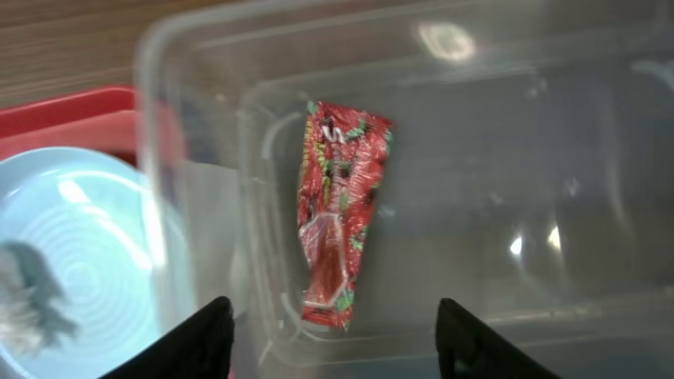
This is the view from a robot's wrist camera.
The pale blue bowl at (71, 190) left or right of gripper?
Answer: left
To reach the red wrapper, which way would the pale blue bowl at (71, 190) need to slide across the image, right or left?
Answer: right
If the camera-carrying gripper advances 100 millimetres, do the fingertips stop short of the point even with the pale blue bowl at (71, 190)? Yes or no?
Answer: yes
